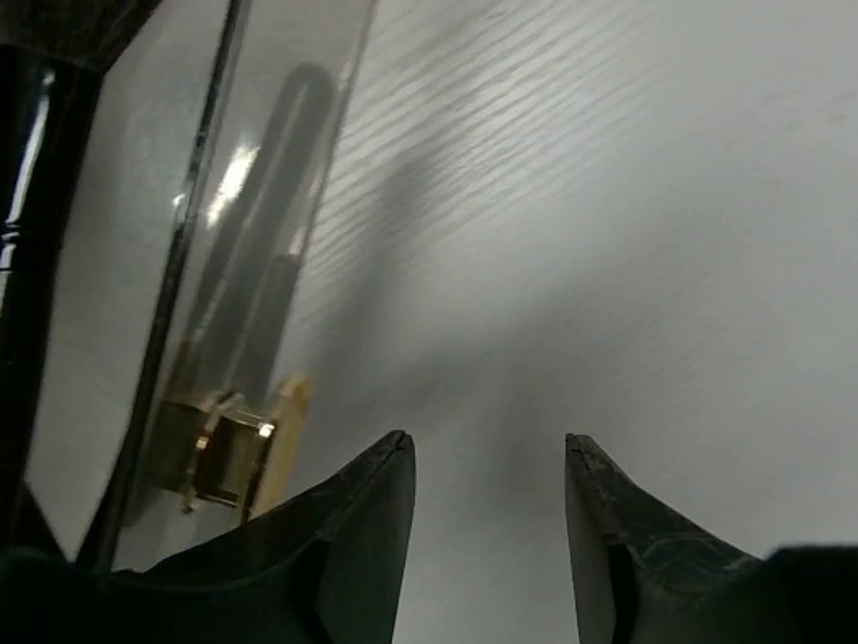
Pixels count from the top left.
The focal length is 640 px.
**Sideways move to line up with the thin brush @ (67,26), please. Answer in a sentence.**
To line the gripper up with the thin brush @ (67,26), it needs to move 3.3 in to the left.

**Tell me the distance from the viewpoint to the thin brush @ (67,26). Answer in a sentence.**
The picture puts the thin brush @ (67,26) at a depth of 5.0 in.

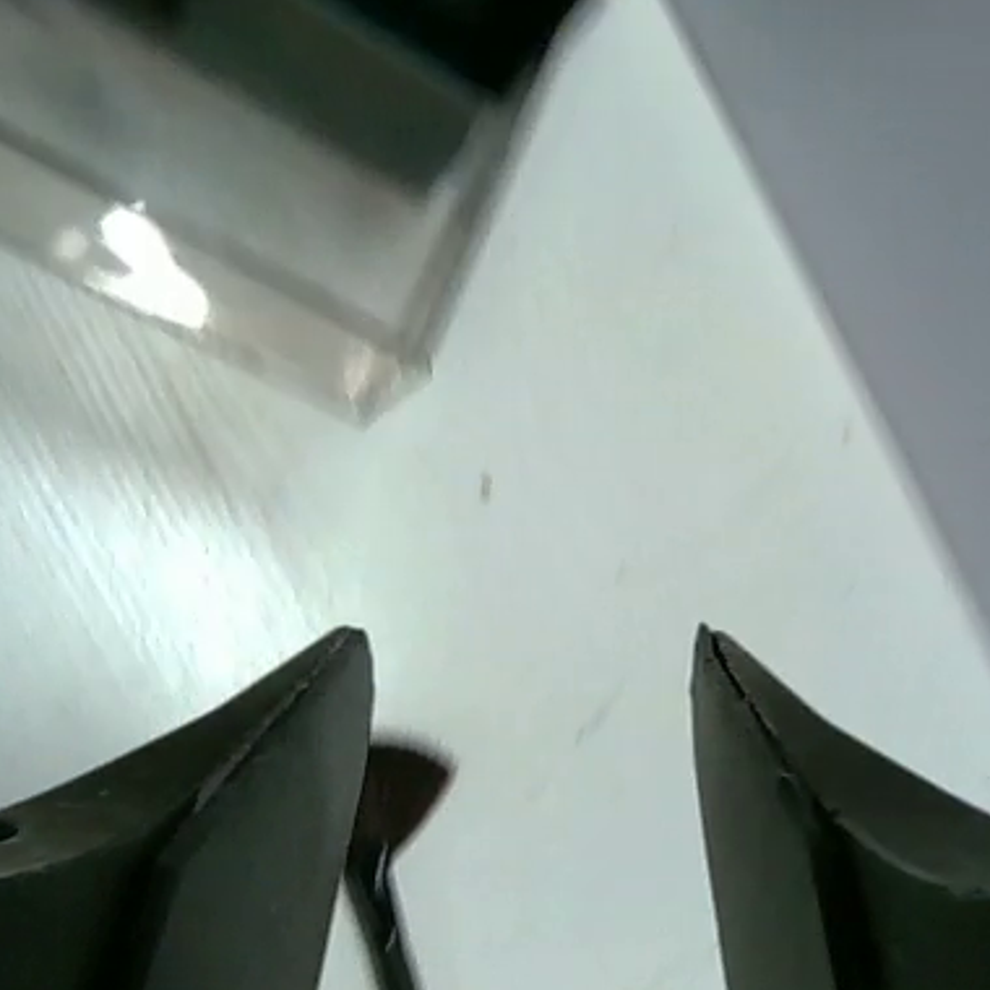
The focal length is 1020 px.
**Sideways move to line up with the black-handled makeup brush @ (407,780), please. Answer in a sentence.**
To line the gripper up with the black-handled makeup brush @ (407,780), it needs to move 2.3 in to the left.

**Tell me the distance from the viewpoint to the black-handled makeup brush @ (407,780). Answer in a sentence.**
The picture puts the black-handled makeup brush @ (407,780) at a depth of 15.2 in.

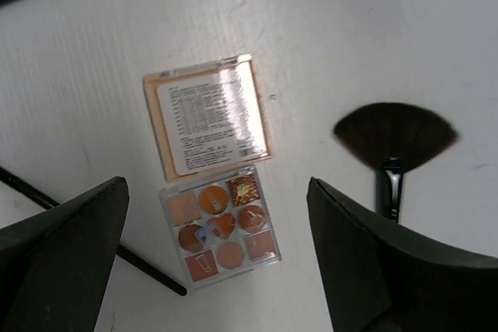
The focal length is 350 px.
**Sideways move to line up with the fan brush @ (394,137), please. Answer in a sentence.**
To line the gripper up with the fan brush @ (394,137), it needs to move 4.6 in to the right.

**Tell me the distance from the viewpoint to the fan brush @ (394,137). Answer in a sentence.**
The picture puts the fan brush @ (394,137) at a depth of 9.4 in.

